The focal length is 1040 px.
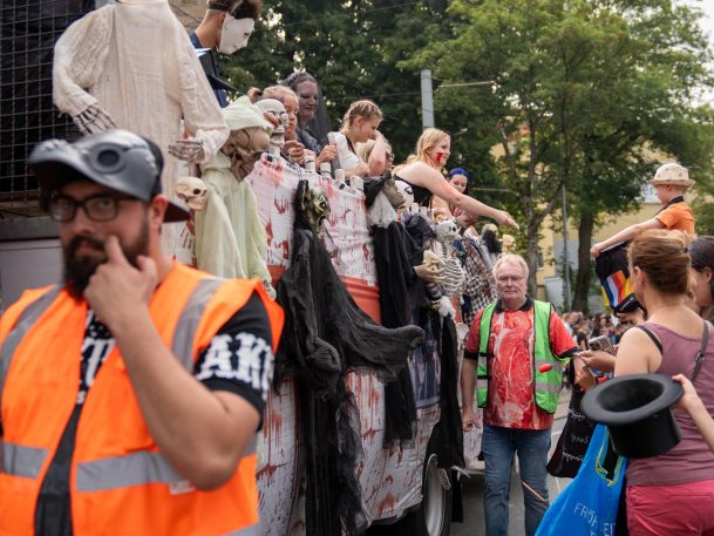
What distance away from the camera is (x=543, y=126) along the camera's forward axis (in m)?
33.0

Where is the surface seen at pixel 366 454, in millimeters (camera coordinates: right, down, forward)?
(54, 1076, 5973)

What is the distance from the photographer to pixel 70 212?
7.18 ft

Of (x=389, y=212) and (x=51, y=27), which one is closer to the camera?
(x=51, y=27)

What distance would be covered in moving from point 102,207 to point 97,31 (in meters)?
2.28

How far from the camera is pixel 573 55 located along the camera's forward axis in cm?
3108

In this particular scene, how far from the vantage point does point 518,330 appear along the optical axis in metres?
7.28

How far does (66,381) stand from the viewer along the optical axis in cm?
225

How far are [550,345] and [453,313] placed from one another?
763mm

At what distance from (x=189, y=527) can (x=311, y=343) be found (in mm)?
2727

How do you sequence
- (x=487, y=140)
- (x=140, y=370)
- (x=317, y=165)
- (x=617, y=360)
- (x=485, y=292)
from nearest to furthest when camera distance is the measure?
(x=140, y=370)
(x=617, y=360)
(x=317, y=165)
(x=485, y=292)
(x=487, y=140)

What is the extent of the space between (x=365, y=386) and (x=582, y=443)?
1322 millimetres

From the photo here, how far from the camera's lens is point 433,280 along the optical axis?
6.99m

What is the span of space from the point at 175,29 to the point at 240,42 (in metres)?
1.02

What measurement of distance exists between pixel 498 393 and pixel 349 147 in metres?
2.35

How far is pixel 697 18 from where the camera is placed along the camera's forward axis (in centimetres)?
3628

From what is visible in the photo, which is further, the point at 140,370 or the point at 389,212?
the point at 389,212

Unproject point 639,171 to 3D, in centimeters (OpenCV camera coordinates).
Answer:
(1011, -344, 3706)

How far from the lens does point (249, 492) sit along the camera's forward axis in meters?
2.29

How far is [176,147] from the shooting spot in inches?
162

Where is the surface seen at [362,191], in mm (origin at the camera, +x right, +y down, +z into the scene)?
(37, -481, 6539)

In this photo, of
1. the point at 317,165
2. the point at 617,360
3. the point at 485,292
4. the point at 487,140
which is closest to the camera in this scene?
the point at 617,360

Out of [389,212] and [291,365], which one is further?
[389,212]
